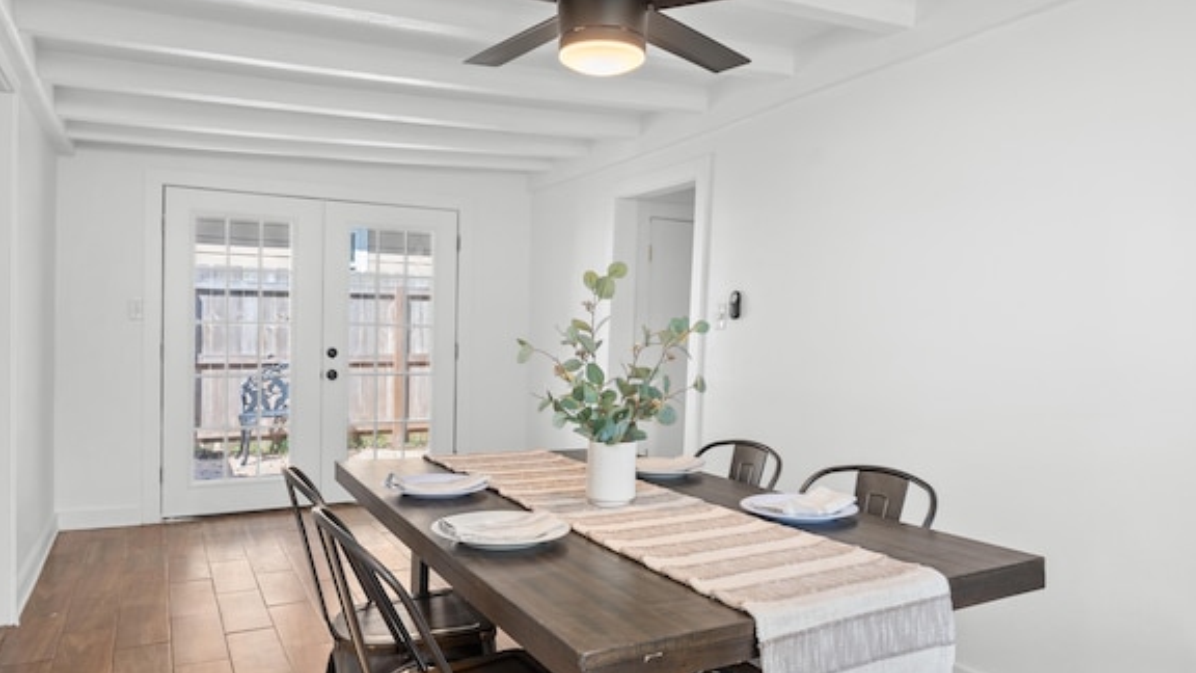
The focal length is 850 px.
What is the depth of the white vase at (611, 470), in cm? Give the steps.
Opposite edges: (612, 443), (612, 507)
True size ≈ 16.5 cm
Size in pixels = 507 − 443 = 64 px
Distance = focal length × true size ÷ size in pixels = 850 × 16.5 ÷ 64 = 219.1 cm
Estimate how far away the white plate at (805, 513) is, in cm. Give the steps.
Opposite edges: (739, 503), (857, 514)
True size ≈ 29.6 cm
Size in pixels = √((857 − 739)² + (514 − 503)²) = 119 px
Distance = focal length × true size ÷ size in pixels = 850 × 29.6 ÷ 119 = 211.4 cm
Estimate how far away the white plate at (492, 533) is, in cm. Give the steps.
Opposite edges: (431, 530), (570, 530)
True size ≈ 30.3 cm
Size in pixels = 570 − 431 = 139 px
Distance = focal length × true size ÷ size in pixels = 850 × 30.3 ÷ 139 = 185.3 cm
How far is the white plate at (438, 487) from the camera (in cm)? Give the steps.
Opposite edges: (386, 484), (488, 484)
True size ≈ 28.1 cm
Size in pixels = 488 − 386 = 102 px
Distance = focal length × true size ÷ size in pixels = 850 × 28.1 ÷ 102 = 234.2 cm
